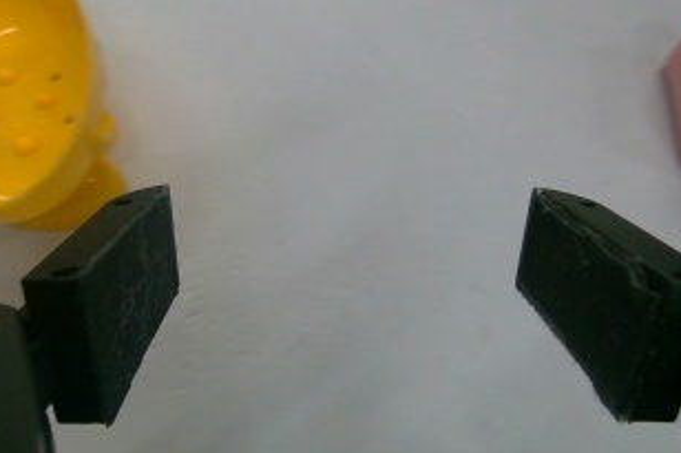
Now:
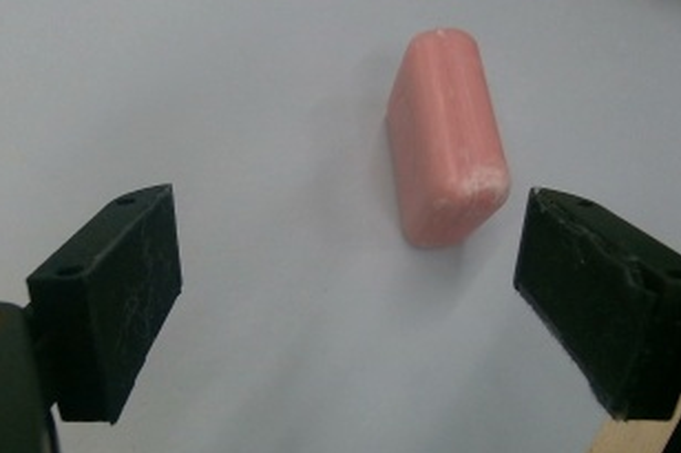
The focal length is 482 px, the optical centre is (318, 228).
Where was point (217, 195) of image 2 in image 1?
[508, 90]
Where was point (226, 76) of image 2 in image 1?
[516, 9]
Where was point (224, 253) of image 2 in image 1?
[514, 132]
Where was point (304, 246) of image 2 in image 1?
[586, 146]
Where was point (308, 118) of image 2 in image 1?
[589, 54]
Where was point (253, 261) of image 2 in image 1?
[540, 145]
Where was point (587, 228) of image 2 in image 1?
on the gripper
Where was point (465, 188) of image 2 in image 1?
out of view
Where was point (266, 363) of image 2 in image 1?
hidden
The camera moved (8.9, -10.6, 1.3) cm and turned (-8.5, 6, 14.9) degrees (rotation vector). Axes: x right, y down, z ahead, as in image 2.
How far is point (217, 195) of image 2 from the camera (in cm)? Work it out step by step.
Match in image 1: (508, 90)
Lens distortion: small
With the camera's turn undone = (508, 90) rotated by (8.5, -6, -14.9) degrees = (410, -25)
Parallax in y = -25 - 195 = -220 px
Pixels from centre = -25 - 228 = -253 px
Depth = (focal length * move down - pixels from centre * move ahead) / parallax = (482 * (-10.6) - (-253) * 1.3) / (-220) = (-5109.2 - (-328.9)) / (-220) = -4780.3 / (-220) = 21.7 cm
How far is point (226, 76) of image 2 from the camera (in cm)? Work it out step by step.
Match in image 1: (516, 9)
Lens distortion: small
With the camera's turn undone = (516, 9) rotated by (8.5, -6, -14.9) degrees = (400, -116)
Parallax in y = -116 - 76 = -192 px
Pixels from centre = -116 - 228 = -344 px
Depth = (focal length * move down - pixels from centre * move ahead) / parallax = (482 * (-10.6) - (-344) * 1.3) / (-192) = (-5109.2 - (-447.2)) / (-192) = -4662 / (-192) = 24.3 cm
